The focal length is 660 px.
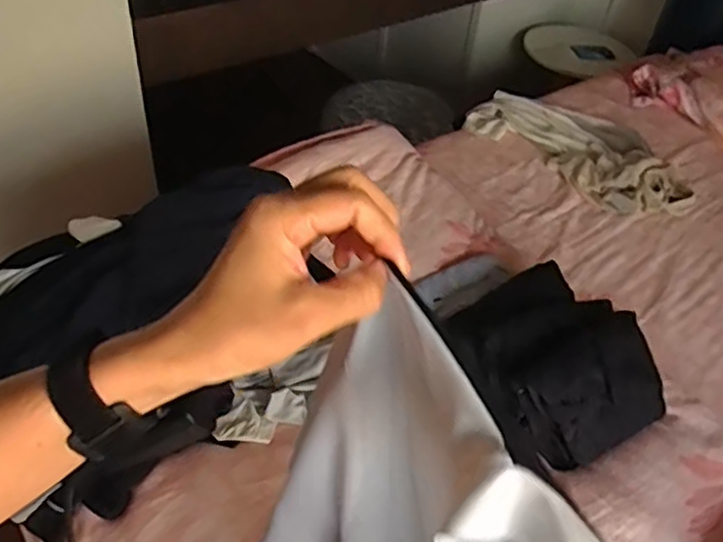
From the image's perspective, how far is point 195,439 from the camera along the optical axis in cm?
90.8

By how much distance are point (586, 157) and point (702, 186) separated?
0.969 feet

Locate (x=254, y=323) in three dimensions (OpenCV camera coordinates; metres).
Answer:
(-0.049, 0.024, 0.301)

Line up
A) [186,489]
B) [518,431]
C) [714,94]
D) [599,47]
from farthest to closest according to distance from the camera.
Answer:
[599,47], [714,94], [518,431], [186,489]

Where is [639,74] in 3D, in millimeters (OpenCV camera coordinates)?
(831, -590, 1995)

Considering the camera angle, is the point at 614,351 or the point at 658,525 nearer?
the point at 658,525

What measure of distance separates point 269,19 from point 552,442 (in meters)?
1.515

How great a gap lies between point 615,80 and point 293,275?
6.451 ft

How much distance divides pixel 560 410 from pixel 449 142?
91.7cm

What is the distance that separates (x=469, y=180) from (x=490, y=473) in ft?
4.456

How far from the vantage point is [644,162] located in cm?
158.3

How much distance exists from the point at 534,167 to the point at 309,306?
1.414 meters

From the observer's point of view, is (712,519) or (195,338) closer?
(195,338)

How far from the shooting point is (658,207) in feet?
4.978

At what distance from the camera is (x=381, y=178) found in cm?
132.5

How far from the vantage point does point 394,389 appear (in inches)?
14.34

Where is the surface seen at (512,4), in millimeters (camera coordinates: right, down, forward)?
(594, -1053, 2612)

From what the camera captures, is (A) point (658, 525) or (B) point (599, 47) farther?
(B) point (599, 47)

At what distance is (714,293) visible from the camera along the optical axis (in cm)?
134.9

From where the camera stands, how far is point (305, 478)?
421 mm

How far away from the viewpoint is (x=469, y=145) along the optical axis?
1.657 m

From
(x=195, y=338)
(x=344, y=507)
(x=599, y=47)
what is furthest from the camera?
(x=599, y=47)

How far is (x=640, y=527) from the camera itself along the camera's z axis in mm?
880
